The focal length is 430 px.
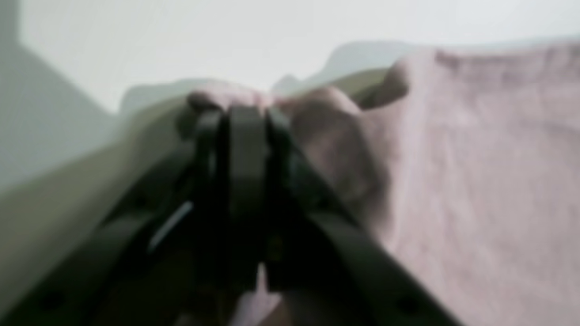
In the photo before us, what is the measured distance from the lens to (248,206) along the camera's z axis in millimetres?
95

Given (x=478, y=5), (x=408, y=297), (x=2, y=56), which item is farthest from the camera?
(x=478, y=5)

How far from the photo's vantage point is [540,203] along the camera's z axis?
17.1 cm

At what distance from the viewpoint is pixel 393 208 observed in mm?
135

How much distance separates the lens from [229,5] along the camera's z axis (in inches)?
4.91

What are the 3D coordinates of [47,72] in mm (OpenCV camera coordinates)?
(-65, -24, 108)

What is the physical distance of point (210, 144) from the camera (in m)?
0.10

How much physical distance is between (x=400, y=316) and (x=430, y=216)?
0.315 ft

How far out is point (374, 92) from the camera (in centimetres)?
14.3

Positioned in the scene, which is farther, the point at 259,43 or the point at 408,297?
the point at 259,43

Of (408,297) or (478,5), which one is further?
(478,5)

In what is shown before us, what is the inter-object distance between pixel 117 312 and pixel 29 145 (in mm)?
67

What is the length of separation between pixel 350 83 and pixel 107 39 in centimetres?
7.4

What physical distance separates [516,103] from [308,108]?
82 millimetres

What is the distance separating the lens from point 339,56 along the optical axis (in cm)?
13.8

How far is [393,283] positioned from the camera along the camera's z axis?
6.9 cm

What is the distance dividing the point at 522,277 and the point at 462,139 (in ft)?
0.20

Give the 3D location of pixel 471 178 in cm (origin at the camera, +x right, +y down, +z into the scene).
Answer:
(6.3, 0.6, 15.9)

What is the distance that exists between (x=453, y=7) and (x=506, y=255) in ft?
0.30

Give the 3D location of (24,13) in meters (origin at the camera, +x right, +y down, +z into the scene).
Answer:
(-0.069, -0.039, 0.105)

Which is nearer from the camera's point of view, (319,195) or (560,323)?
(319,195)

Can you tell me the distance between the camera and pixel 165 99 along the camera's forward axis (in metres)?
0.12

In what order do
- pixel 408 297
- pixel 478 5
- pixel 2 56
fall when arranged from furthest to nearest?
pixel 478 5
pixel 2 56
pixel 408 297
